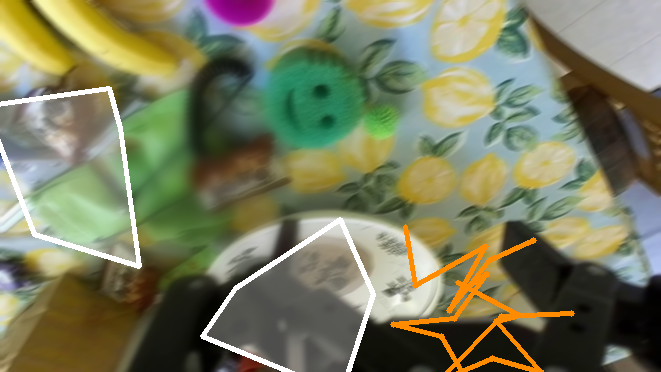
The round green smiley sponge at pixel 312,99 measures 4 inches across.
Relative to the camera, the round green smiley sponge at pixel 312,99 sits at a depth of 14 inches.
